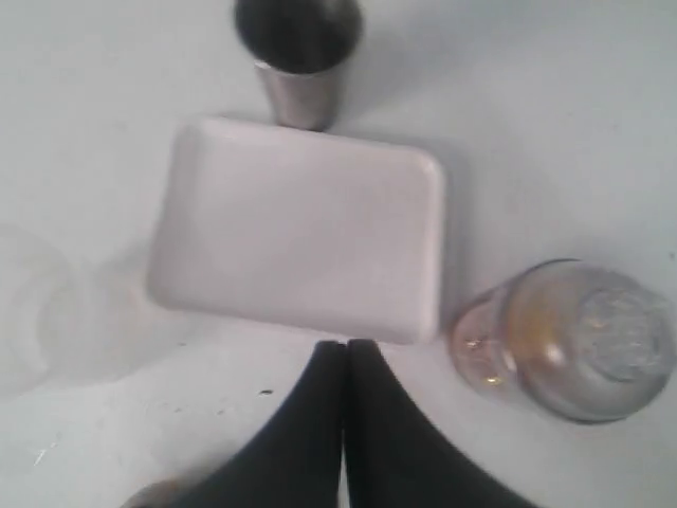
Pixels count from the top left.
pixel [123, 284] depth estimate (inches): 16.9
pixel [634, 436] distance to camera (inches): 16.2
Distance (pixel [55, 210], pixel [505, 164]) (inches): 15.6
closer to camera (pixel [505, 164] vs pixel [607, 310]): pixel [607, 310]
